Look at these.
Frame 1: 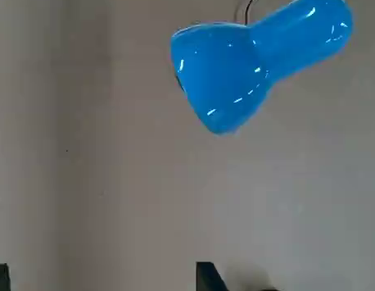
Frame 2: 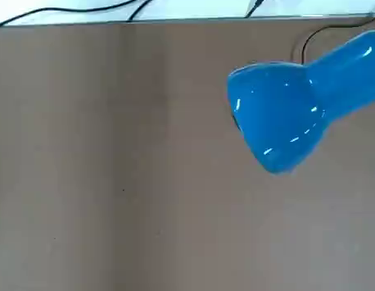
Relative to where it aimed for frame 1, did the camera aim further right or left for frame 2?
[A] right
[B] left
[B]
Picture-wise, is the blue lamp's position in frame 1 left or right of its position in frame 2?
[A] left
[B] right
[A]
